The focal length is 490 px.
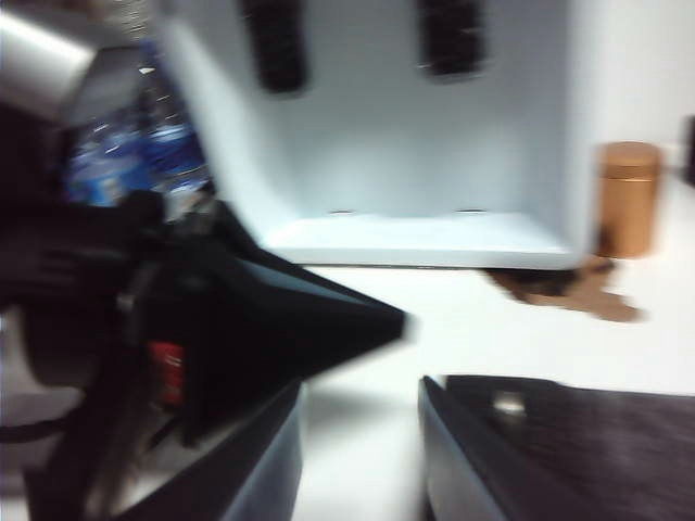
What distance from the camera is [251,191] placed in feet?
1.21

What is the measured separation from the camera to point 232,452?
74 mm

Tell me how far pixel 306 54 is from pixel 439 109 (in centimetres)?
9.0

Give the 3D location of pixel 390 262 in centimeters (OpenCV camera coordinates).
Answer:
(2.6, 0.2, 34.7)

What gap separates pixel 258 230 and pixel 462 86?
181mm

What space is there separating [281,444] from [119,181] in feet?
1.50

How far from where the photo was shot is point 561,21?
243 mm

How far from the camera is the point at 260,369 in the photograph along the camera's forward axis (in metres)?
0.16

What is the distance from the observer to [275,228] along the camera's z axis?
0.39 metres

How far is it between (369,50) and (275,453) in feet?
0.93

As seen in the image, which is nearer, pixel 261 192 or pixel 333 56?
pixel 333 56

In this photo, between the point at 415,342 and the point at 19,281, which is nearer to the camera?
the point at 19,281

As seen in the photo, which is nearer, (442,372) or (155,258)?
(155,258)

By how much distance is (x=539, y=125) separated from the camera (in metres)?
0.29

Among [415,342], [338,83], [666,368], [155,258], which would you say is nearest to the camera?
[155,258]

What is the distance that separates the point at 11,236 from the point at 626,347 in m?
0.27

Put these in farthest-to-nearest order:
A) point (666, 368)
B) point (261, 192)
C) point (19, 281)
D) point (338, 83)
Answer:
point (261, 192), point (338, 83), point (666, 368), point (19, 281)

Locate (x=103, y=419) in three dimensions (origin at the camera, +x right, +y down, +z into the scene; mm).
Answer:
(-65, 42, 129)

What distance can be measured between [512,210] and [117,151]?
0.37m

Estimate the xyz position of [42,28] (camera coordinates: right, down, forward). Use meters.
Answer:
(-0.070, -0.052, 0.111)

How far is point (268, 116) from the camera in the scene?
1.167ft

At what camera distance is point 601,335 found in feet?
0.88

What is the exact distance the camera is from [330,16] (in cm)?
30.4
